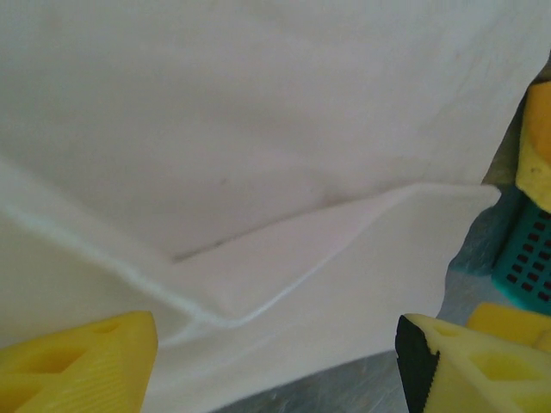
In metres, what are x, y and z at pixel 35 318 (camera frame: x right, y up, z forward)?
(-0.064, -0.031, 0.092)

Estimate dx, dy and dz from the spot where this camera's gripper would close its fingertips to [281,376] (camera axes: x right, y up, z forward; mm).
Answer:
(4, -56, 86)

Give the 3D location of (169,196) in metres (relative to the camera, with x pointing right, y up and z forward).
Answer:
(-0.030, 0.003, 0.101)

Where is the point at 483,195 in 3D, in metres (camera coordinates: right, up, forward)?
(0.152, 0.008, 0.241)

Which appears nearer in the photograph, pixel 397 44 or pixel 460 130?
pixel 397 44

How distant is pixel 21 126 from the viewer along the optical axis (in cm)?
7.3

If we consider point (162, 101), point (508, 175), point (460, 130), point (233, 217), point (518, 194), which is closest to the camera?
point (162, 101)

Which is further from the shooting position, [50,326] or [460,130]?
[460,130]

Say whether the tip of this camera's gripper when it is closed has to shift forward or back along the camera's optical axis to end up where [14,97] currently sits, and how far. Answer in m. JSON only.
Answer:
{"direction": "back", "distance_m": 0.023}

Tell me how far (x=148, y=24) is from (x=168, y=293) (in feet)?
0.264

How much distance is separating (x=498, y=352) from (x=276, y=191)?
8.0cm

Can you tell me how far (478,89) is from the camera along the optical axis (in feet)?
0.589

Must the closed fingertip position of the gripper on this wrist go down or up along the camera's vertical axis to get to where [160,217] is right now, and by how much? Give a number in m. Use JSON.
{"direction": "up", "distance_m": 0.032}

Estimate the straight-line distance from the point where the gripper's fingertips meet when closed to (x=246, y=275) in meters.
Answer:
0.039

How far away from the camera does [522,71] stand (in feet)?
0.658

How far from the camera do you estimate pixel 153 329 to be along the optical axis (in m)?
0.093

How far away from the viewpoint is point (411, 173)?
17.4 cm

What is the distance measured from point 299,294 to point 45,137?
119mm

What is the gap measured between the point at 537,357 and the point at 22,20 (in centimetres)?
12.2

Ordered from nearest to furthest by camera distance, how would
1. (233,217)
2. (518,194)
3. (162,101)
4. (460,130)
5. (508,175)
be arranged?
(162,101) → (233,217) → (460,130) → (508,175) → (518,194)

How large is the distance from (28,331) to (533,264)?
13.92 inches

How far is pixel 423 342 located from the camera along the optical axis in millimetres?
78

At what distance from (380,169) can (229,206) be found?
0.079 meters

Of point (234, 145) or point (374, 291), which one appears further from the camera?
point (374, 291)

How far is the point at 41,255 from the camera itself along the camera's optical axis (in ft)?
0.283

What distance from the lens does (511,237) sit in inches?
12.04

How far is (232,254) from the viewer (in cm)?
12.3
